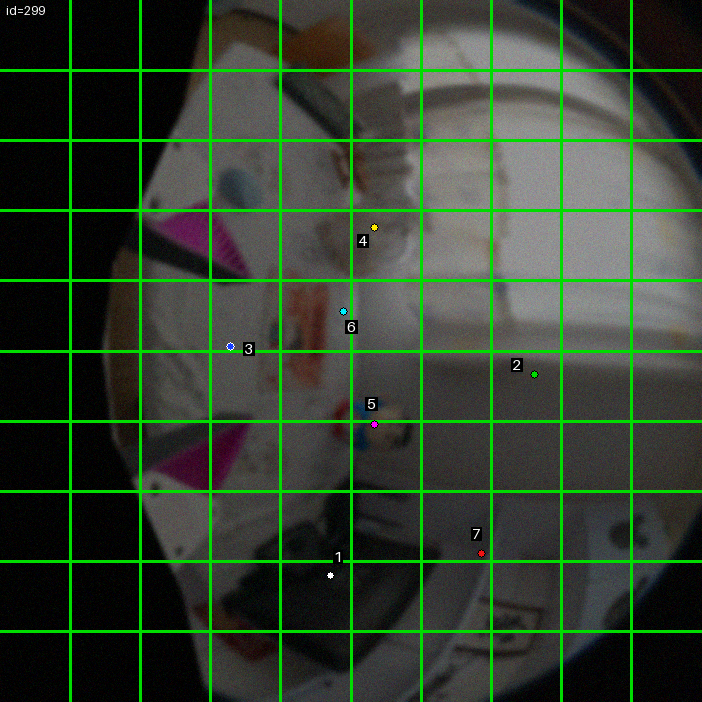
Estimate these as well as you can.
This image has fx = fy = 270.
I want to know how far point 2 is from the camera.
In this image, the depth of point 2 is roughly 67.7 cm.
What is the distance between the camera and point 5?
The distance between the lens and point 5 is 66.2 cm.
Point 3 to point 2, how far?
Point 3 and point 2 sit about 79.1 cm from each other.
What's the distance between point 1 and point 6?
Taking depth into account, point 1 and point 6 are 70.8 cm apart.
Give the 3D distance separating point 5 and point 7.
The distance from point 5 to point 7 is 74.1 cm.
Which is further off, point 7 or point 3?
Between point 7 and point 3, the object deeper in the scene is point 7.
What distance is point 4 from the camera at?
Judging by eye, point 4 is 61.5 cm from the camera.
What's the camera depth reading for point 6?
The range from the camera to point 6 is 75.0 cm.
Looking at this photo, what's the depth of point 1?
The camera sees point 1 at a depth of 50.5 cm.
